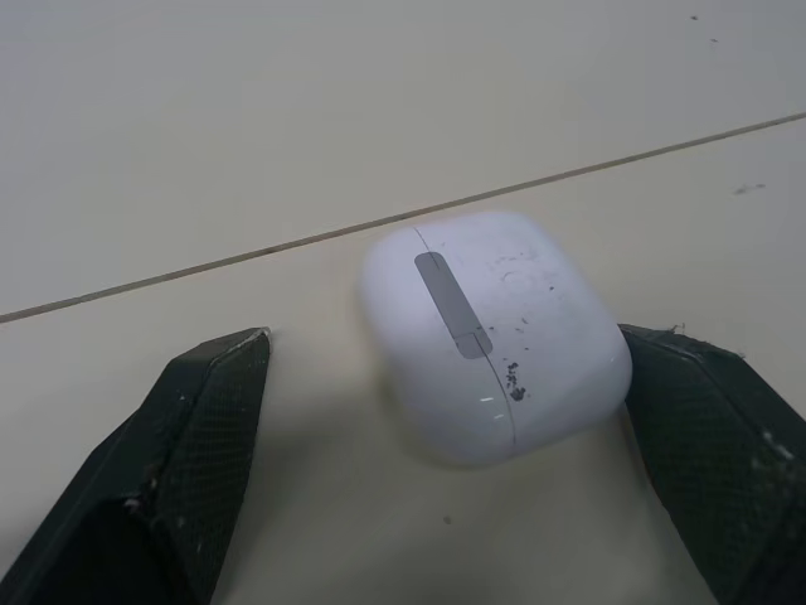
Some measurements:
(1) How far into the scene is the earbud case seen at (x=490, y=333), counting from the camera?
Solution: It's about 8.5 centimeters away.
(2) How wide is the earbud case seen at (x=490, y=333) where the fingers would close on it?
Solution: Maybe 4.3 centimeters.
